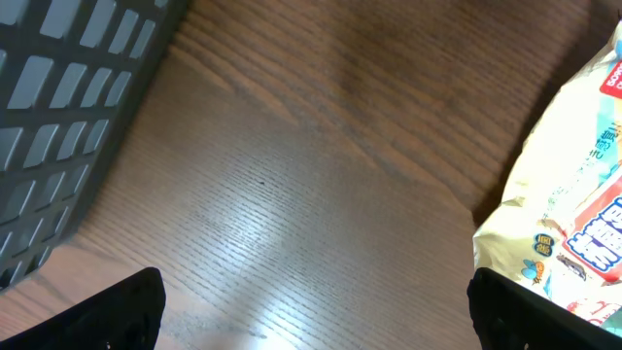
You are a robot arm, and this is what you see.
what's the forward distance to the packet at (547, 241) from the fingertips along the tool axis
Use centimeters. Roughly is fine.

11cm.

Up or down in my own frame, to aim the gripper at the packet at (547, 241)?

Down.

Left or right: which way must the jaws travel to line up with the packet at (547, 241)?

Right.

